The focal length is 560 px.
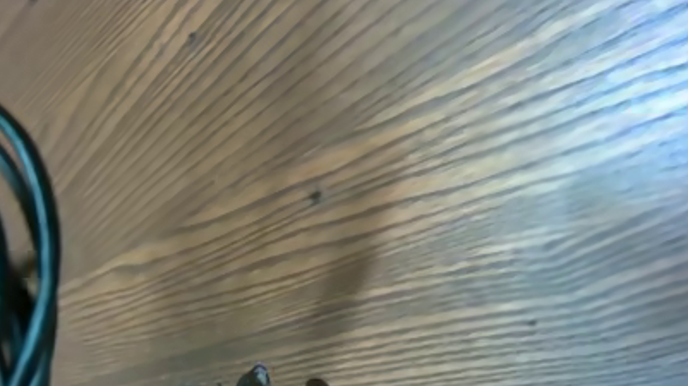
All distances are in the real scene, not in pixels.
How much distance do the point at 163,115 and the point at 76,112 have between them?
0.316 feet

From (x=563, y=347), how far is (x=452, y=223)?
6.1 centimetres

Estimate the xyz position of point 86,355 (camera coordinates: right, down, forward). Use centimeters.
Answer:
(-19.1, 12.1, 39.6)

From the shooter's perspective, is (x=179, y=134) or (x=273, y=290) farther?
(x=179, y=134)

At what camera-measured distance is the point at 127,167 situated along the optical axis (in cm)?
34.8

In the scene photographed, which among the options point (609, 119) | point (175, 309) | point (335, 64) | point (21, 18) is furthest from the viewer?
point (21, 18)

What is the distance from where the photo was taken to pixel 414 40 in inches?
9.17

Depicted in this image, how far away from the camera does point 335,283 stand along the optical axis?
266 millimetres

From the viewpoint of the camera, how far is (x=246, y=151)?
0.290m

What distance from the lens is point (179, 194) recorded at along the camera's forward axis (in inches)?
12.68

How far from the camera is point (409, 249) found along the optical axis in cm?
24.3

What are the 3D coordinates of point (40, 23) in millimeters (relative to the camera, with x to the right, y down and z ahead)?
(-224, -125, 392)

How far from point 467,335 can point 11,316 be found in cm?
16.9

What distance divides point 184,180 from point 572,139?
0.208 metres

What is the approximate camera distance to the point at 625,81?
19.3 centimetres

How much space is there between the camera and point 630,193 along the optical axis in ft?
0.640

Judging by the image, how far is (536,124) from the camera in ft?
0.688

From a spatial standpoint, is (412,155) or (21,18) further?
(21,18)

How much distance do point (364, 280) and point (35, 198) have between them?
16.0 cm

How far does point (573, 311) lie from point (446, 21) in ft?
0.393

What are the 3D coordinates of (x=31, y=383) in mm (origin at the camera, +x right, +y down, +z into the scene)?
(-75, 46, 126)

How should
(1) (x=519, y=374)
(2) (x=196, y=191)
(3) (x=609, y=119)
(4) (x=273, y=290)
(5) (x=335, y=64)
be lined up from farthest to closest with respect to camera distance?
(2) (x=196, y=191) → (4) (x=273, y=290) → (5) (x=335, y=64) → (1) (x=519, y=374) → (3) (x=609, y=119)
